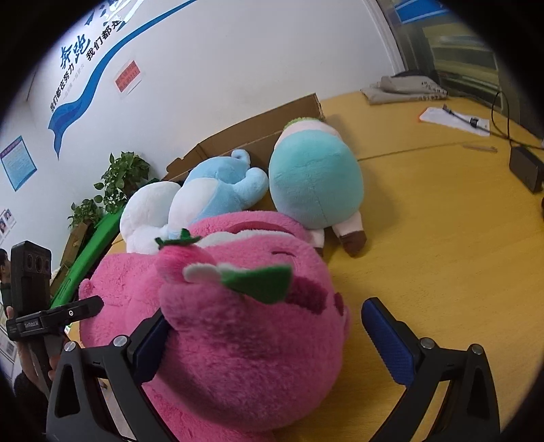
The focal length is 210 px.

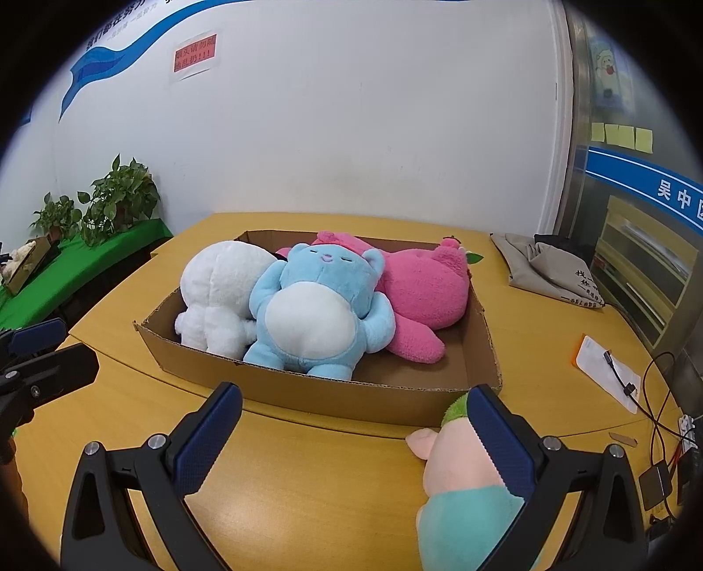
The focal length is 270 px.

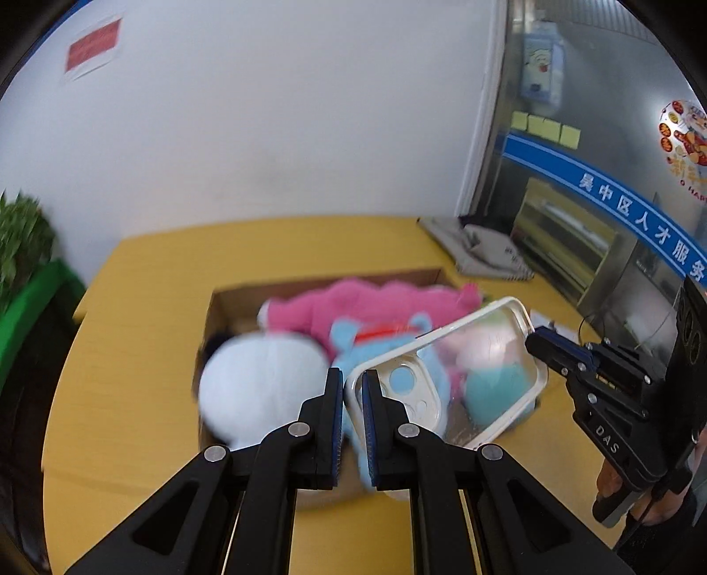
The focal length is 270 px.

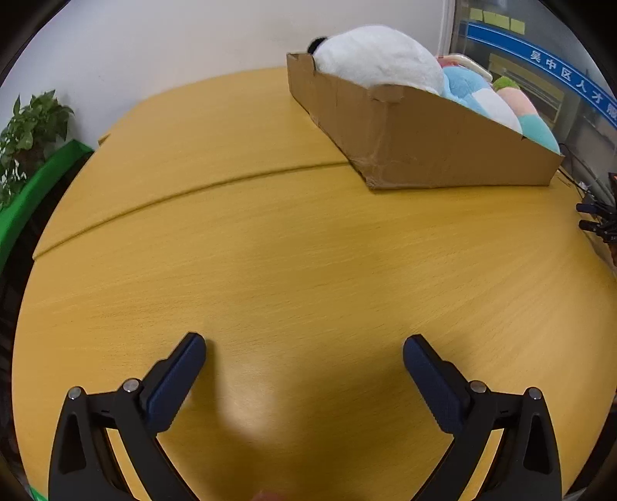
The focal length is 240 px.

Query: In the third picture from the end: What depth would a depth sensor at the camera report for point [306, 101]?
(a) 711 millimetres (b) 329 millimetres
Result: a
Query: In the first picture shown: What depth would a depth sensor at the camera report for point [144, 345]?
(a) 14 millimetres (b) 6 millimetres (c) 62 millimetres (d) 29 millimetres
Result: c
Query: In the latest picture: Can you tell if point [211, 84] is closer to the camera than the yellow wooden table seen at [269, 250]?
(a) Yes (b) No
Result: b
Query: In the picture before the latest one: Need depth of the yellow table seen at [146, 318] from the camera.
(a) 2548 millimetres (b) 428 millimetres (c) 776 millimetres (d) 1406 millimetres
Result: b
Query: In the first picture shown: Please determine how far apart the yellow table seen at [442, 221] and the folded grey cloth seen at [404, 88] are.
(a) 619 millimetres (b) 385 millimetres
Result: a
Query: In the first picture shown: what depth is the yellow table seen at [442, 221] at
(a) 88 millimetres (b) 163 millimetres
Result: b
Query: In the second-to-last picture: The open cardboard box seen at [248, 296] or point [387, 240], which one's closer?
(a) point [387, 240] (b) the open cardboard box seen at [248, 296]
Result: b
